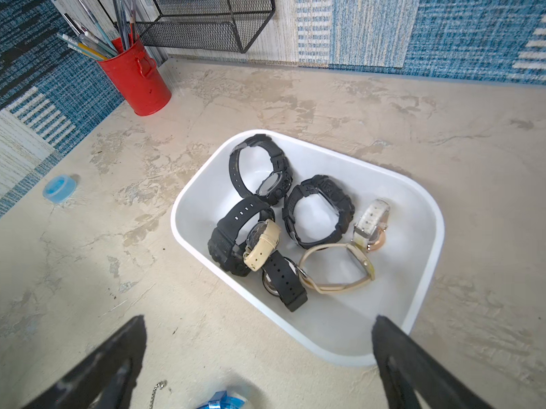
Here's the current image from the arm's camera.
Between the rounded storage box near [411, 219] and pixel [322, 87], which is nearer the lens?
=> the rounded storage box near [411, 219]
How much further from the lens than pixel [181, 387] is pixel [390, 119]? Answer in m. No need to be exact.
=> 0.13 m
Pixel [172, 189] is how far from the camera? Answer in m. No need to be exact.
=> 0.37 m
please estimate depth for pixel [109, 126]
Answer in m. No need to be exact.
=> 0.51 m
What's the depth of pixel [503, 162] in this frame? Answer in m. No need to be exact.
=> 0.29 m
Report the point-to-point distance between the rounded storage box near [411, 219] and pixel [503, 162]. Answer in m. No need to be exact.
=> 0.16 m
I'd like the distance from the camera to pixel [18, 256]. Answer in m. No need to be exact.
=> 0.35 m
